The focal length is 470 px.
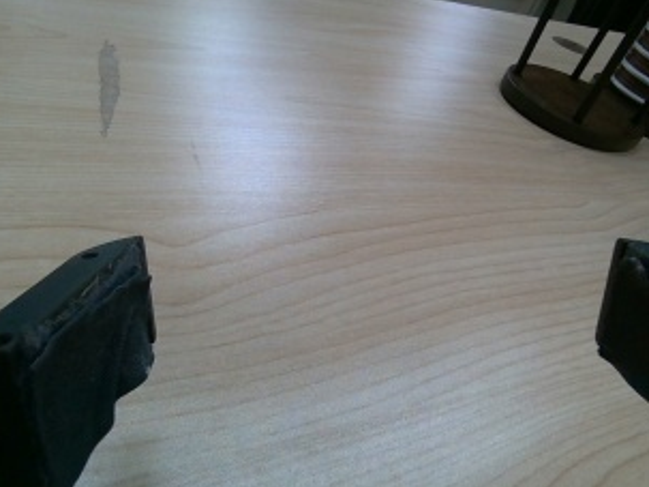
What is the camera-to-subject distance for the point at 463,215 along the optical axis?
217 mm

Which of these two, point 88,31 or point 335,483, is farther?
point 88,31

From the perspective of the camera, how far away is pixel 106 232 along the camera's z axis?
0.158 metres

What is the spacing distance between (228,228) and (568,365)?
0.133 m

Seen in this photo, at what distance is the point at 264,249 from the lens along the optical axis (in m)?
0.170

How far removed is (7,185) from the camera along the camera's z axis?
163mm

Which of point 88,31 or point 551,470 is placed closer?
point 551,470

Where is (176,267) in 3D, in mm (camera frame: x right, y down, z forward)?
(-49, 8, 154)

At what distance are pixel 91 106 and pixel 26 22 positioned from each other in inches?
3.51

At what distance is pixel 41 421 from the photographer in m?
0.060

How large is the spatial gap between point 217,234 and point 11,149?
3.40 inches

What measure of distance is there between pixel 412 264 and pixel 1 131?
0.170 m

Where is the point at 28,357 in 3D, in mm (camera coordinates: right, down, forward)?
(-37, 14, 58)

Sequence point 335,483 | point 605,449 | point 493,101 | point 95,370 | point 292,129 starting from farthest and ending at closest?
point 493,101 → point 292,129 → point 605,449 → point 335,483 → point 95,370

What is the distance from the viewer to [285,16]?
35.3 cm

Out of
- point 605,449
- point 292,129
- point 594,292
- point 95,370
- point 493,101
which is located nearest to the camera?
point 95,370

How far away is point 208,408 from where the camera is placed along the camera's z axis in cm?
12.3

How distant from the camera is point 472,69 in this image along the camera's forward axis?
1.217ft

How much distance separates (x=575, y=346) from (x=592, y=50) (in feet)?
0.978

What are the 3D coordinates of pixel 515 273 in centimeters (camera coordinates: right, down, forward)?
(8.0, 1.3, 19.5)

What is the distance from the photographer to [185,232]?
0.166m

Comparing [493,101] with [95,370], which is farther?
[493,101]

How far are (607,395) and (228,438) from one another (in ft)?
0.423
